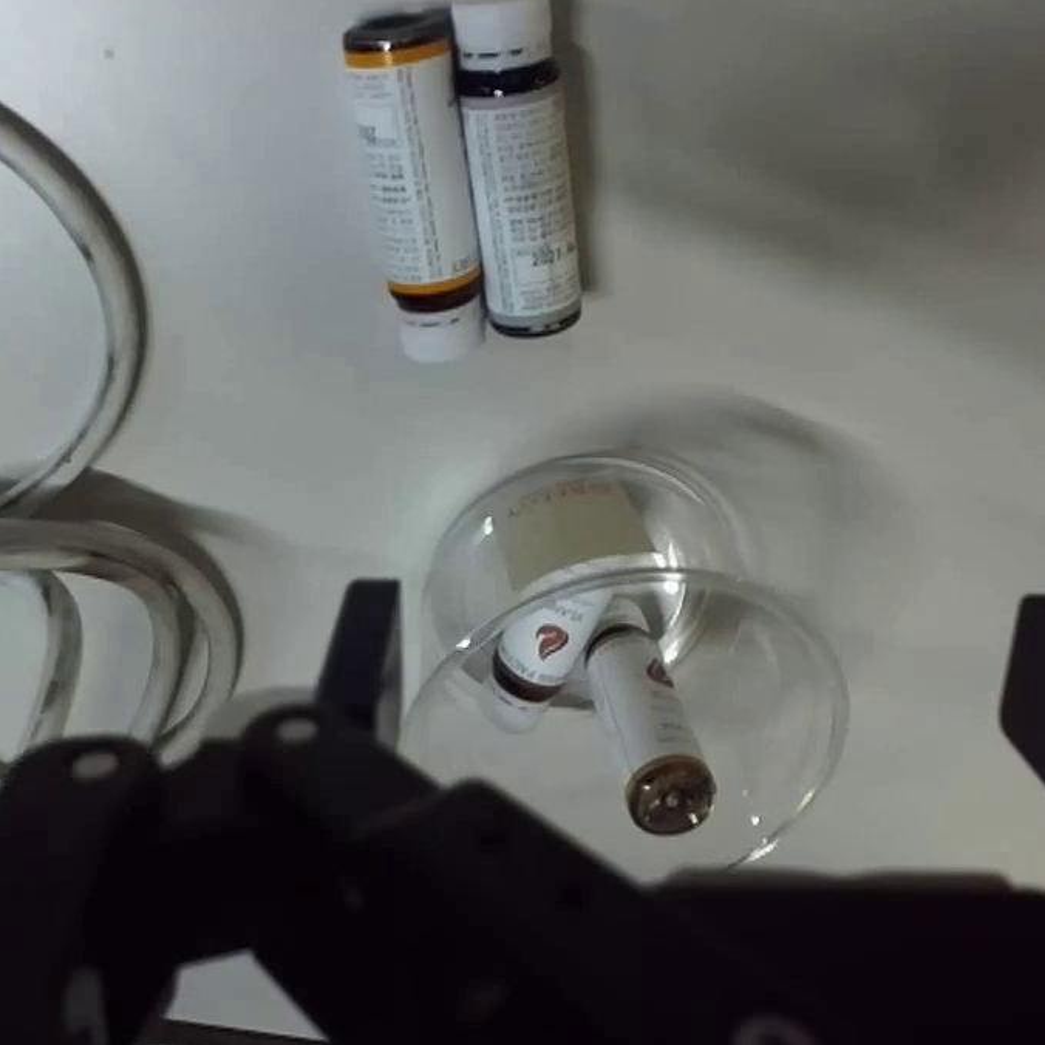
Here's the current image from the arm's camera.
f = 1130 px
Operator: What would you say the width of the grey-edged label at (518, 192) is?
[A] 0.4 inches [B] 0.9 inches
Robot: B
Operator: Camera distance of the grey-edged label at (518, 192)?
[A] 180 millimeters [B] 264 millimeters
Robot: B
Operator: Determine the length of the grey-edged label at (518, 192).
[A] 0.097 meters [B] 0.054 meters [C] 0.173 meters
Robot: B
